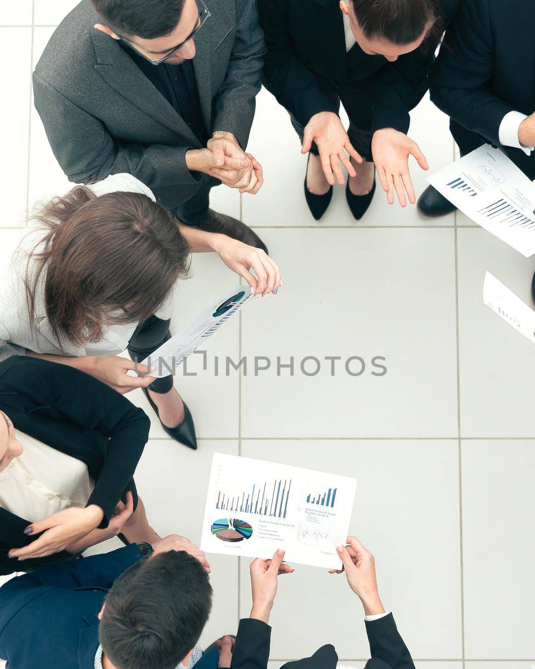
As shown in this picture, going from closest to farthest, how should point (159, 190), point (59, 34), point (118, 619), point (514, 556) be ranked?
point (118, 619) → point (59, 34) → point (159, 190) → point (514, 556)

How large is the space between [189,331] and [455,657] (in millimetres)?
1489

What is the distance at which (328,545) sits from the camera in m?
2.05

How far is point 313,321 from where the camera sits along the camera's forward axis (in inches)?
106

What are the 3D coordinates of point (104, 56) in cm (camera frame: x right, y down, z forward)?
(-39, -67, 175)

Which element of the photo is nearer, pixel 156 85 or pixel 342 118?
pixel 156 85

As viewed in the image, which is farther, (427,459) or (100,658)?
(427,459)

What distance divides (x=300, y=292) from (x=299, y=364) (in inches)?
10.7

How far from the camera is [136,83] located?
1805 mm

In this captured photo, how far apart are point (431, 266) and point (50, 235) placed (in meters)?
1.56

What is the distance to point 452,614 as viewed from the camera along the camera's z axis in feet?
8.11

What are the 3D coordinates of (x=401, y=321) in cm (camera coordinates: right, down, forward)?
(50, -5, 268)

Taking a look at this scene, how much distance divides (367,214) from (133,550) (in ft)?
4.96

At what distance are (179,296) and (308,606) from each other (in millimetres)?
1220

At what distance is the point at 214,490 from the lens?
6.76 ft

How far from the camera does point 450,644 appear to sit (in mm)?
2447

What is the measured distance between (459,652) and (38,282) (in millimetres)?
1880

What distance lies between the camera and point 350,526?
2.54 metres

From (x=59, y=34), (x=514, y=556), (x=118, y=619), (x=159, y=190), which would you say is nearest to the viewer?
(x=118, y=619)

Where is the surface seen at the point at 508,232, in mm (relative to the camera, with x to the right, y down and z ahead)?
(706, -296, 2121)

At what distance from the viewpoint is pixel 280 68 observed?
84.6 inches

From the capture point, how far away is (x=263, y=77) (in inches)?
86.7
